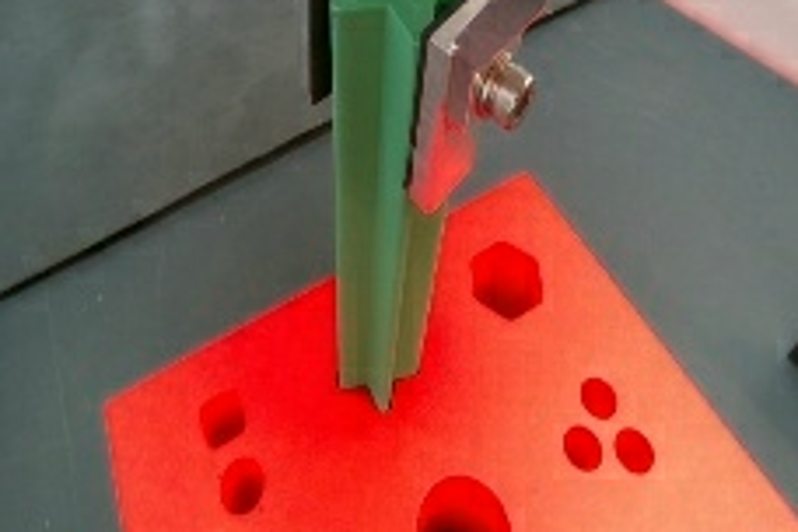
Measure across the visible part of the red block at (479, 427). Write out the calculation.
True span ≈ 25.6 cm
Endpoints: (110, 427), (722, 427)
Apparent span = 722 − 110 = 612 px
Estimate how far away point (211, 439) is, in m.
0.24
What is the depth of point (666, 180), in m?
0.36
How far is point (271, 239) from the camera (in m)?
0.35
